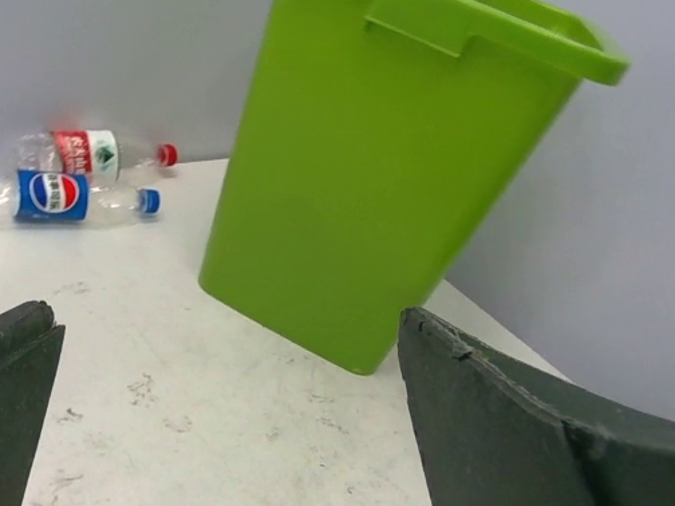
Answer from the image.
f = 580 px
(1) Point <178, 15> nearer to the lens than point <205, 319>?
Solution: No
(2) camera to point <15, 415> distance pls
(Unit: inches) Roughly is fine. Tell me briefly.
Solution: It's about 4 inches away.
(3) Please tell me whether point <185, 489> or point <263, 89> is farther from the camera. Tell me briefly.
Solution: Point <263, 89> is further.
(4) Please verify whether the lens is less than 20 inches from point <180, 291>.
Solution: No
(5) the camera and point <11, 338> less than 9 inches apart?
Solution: Yes
